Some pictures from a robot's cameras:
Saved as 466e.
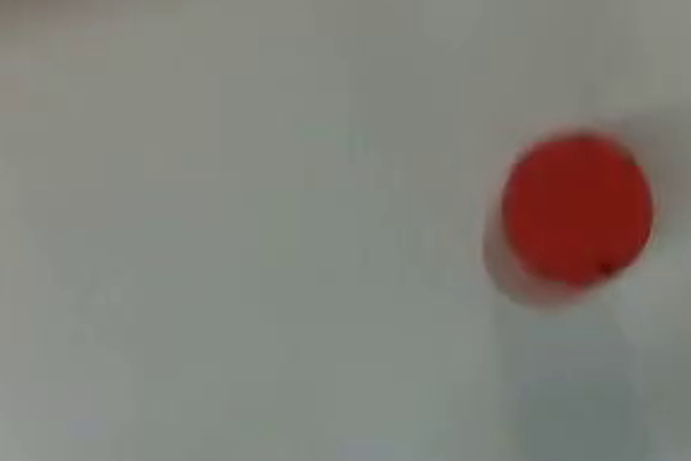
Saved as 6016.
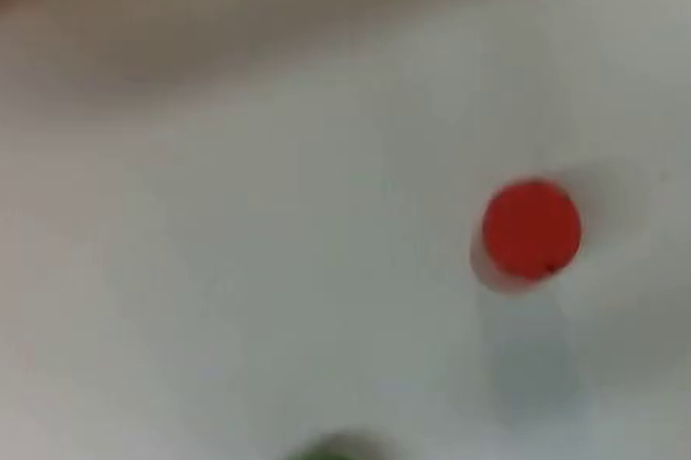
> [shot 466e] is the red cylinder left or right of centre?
right
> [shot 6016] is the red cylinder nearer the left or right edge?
right
